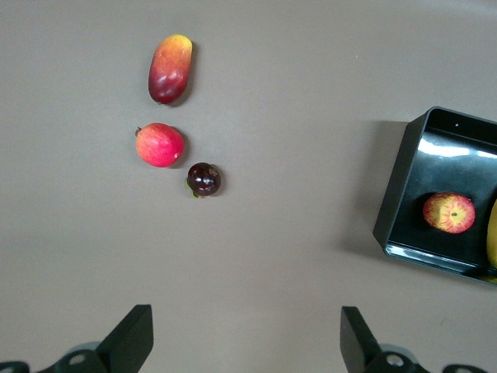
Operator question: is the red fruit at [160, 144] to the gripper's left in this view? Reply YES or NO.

YES

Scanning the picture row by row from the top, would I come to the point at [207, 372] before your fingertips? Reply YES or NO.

NO.

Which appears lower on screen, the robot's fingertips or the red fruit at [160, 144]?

The robot's fingertips are lower in the photo.

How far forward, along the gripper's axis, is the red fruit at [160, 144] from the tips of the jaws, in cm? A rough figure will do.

39cm ahead.

